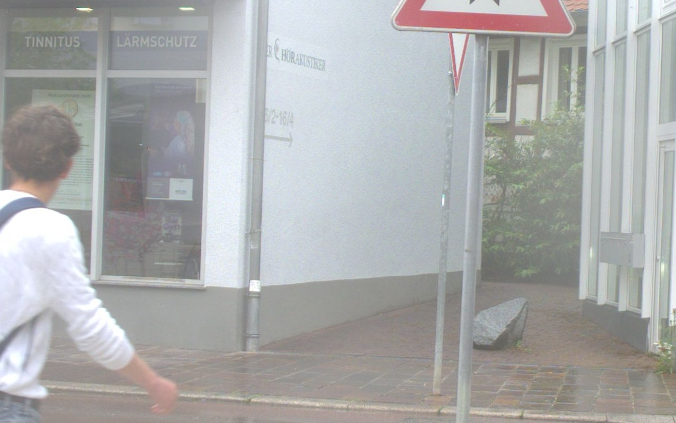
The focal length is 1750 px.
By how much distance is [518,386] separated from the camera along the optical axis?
14.8 meters

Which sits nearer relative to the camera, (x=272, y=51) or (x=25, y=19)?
(x=272, y=51)

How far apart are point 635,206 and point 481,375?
478cm

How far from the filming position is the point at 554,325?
1984 centimetres

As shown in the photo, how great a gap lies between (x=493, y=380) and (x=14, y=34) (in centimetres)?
609

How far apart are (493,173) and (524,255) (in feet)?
10.9

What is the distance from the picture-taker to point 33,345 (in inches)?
181

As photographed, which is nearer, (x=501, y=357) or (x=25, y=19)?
(x=501, y=357)

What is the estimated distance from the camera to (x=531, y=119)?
29079 mm

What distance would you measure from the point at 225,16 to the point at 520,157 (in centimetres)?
1057

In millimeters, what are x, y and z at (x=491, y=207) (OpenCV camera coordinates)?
(2162, -61, 24593)

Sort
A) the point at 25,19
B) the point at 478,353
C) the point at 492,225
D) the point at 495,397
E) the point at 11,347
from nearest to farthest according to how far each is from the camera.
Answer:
the point at 11,347
the point at 495,397
the point at 478,353
the point at 25,19
the point at 492,225

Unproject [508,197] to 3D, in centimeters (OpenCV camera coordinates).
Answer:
(268, -22, 2751)

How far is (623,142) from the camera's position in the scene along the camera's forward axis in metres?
19.7

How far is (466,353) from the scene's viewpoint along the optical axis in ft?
56.3

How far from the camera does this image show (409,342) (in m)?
17.9

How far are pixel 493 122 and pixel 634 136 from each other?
4948 millimetres

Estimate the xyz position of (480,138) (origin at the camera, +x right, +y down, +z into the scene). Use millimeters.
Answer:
(1942, -982, 23879)

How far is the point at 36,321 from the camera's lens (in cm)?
454

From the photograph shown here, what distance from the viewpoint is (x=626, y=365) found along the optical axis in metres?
16.7

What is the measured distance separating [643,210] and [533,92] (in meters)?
10.8

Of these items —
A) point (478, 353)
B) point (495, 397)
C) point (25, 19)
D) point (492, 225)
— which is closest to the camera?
point (495, 397)

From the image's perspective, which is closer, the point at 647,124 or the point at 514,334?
the point at 514,334
